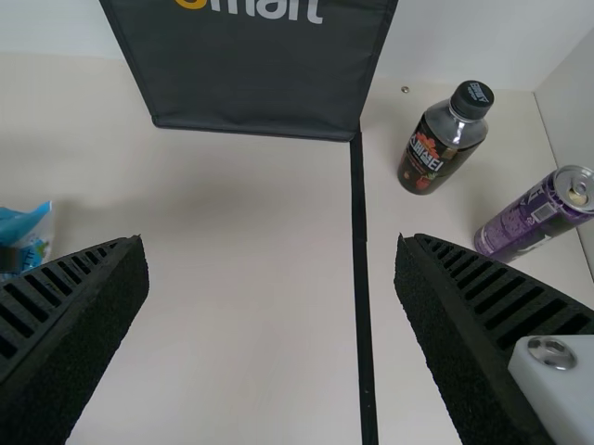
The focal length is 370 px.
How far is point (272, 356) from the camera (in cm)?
40.7
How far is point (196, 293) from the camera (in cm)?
43.0
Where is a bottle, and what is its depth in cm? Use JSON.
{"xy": [452, 127], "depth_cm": 40.1}
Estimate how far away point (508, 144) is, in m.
0.568
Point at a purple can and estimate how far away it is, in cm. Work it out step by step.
Location: (558, 204)
Edge pixels: (525, 193), (550, 238)
Apparent size = √((550 - 525)² + (238 - 193)²) = 51 px
Actual size ≈ 5.3 cm
Distance = focal length × actual size / apparent size = 370 × 5.3 / 51 = 38.5 cm
